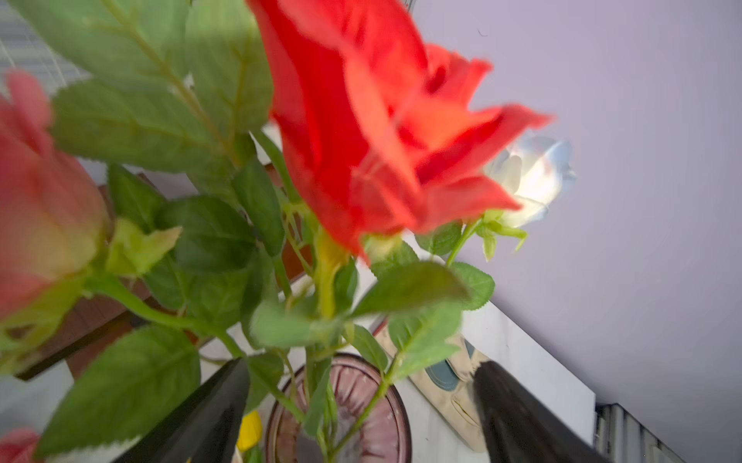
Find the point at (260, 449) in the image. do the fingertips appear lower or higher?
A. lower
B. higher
B.
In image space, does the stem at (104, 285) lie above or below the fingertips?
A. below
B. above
B.
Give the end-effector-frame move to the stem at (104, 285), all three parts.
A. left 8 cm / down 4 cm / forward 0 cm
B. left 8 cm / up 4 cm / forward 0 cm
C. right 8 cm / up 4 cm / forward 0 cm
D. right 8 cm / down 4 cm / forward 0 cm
B.
